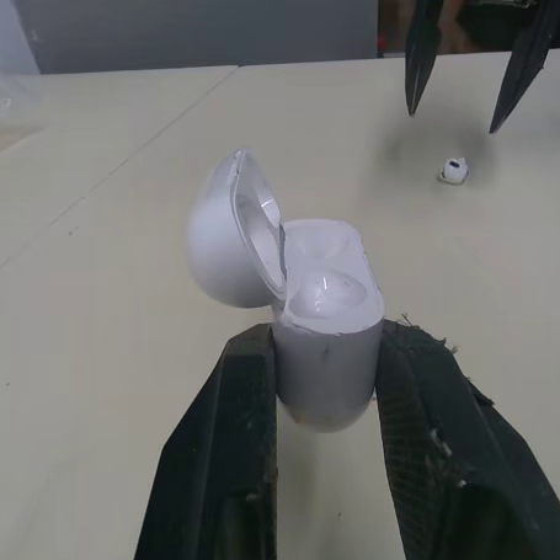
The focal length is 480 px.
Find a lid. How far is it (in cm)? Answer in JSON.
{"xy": [234, 233], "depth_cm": 8.3}
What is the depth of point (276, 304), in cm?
8.8
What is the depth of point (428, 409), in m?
0.066
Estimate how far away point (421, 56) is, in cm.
26.8
